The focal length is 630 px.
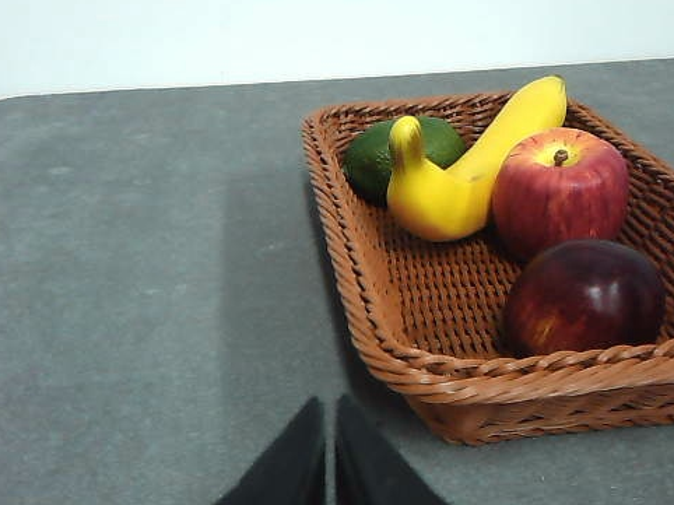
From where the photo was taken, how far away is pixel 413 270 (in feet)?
1.20

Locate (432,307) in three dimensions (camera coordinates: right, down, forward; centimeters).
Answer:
(5.0, 2.9, 33.4)

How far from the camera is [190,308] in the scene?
1.153ft

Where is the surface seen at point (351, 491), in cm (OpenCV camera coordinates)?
(0.2, 3.6, 9.5)

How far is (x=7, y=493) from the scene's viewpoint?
0.25 m

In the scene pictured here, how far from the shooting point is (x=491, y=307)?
333 mm

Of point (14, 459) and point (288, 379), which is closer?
point (14, 459)

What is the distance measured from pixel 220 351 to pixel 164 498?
0.09 metres

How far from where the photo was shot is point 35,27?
64.0cm

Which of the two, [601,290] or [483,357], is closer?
[601,290]

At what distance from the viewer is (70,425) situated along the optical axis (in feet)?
0.92

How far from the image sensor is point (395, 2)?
0.68 meters

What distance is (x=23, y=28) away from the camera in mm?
638

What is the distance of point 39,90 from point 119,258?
1.219ft

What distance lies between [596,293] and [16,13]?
61.6cm

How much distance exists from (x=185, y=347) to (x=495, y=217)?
184 millimetres

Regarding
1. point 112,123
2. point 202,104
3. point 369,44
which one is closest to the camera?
point 112,123
